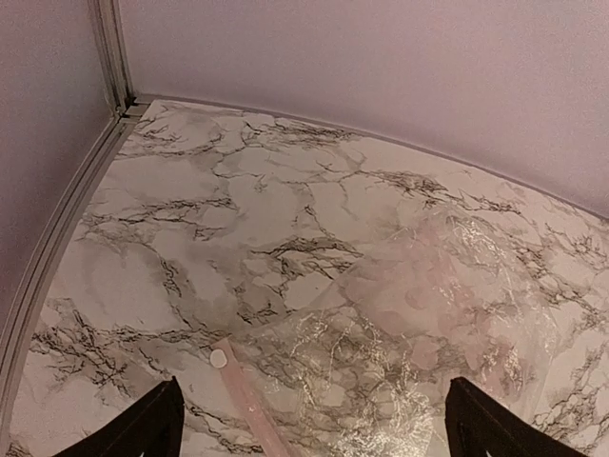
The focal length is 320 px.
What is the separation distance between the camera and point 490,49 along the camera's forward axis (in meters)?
0.321

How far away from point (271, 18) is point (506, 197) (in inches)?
16.78

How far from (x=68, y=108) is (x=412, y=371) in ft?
1.661

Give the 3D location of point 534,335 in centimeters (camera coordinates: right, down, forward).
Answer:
(28.0, 12.6, 32.2)

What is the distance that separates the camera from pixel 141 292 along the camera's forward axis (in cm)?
27.1

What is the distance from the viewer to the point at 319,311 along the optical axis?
29.6 cm

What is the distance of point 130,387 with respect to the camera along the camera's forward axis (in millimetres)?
226

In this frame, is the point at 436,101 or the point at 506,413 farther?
the point at 436,101

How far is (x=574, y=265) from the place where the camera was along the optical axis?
400mm

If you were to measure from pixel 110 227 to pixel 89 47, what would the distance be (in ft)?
0.852

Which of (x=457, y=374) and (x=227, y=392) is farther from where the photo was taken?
(x=457, y=374)

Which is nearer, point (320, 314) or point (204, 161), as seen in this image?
point (320, 314)

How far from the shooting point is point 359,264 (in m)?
0.330

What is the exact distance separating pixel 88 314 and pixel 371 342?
0.271m

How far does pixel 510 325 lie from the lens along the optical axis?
32.4 centimetres

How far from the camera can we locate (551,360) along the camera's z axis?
0.308 metres

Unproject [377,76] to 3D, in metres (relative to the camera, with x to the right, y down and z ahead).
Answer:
(0.090, -0.212, 0.389)

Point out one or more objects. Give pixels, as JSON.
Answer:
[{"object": "clear zip-top bag", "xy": [419, 344]}]
